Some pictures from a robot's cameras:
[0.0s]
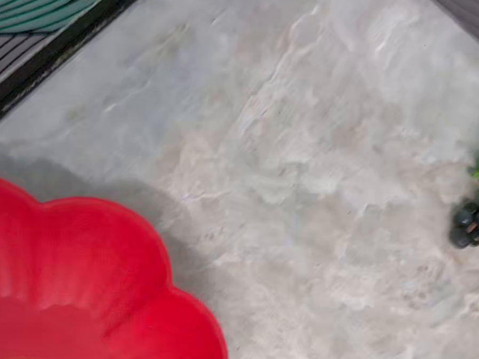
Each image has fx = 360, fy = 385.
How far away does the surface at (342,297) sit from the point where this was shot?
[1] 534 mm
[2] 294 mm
2
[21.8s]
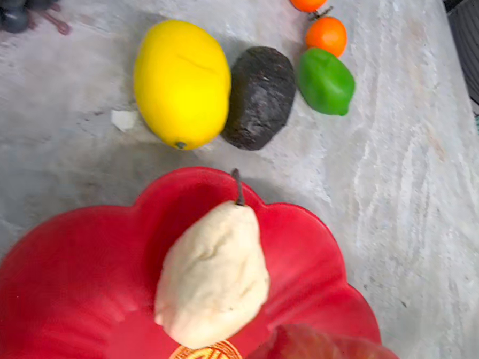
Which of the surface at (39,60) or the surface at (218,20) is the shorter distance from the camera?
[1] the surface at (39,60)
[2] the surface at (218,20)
1
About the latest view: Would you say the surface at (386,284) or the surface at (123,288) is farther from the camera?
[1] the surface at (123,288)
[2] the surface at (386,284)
2
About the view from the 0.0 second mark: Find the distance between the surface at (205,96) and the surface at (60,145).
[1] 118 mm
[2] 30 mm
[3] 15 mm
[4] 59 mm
1
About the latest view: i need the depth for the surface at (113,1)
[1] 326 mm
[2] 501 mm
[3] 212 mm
1
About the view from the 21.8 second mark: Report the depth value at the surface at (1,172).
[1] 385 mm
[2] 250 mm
2
